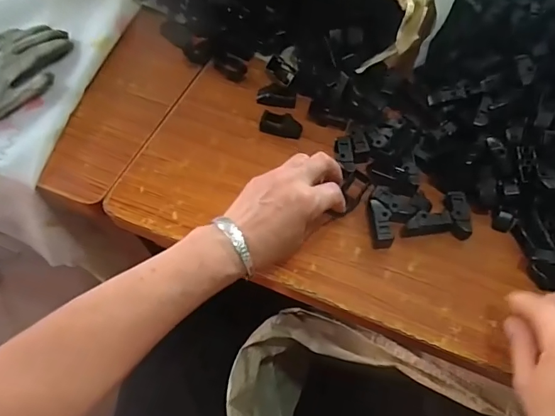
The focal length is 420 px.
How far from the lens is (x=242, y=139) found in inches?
20.25

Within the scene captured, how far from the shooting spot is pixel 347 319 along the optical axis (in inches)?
20.08

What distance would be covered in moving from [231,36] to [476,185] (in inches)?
14.41

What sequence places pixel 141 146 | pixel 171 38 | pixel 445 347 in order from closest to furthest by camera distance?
pixel 445 347 < pixel 141 146 < pixel 171 38

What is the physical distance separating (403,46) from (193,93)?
26.7 centimetres

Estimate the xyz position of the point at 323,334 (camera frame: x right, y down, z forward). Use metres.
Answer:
(0.059, 0.162, 0.539)

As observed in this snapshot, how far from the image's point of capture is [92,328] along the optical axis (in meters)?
0.311

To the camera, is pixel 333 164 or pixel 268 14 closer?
pixel 333 164

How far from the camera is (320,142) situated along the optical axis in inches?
20.21

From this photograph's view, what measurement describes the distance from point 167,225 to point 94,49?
0.956ft

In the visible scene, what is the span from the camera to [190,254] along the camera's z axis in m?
0.359

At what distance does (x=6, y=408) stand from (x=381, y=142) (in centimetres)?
40.4

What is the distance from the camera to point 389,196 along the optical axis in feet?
1.463

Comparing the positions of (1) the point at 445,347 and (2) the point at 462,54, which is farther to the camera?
(2) the point at 462,54

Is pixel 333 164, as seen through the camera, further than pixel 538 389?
Yes

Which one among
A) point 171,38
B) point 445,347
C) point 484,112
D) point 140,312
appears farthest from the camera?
point 171,38

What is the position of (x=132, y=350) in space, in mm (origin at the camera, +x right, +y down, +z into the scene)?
(-109, 107, 326)

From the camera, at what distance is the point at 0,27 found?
620mm

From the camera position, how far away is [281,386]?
2.394ft

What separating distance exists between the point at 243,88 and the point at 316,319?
312 mm

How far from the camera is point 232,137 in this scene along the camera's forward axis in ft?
1.692

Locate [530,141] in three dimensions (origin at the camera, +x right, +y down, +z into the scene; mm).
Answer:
(270, -72, 438)

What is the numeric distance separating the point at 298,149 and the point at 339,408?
1.815ft
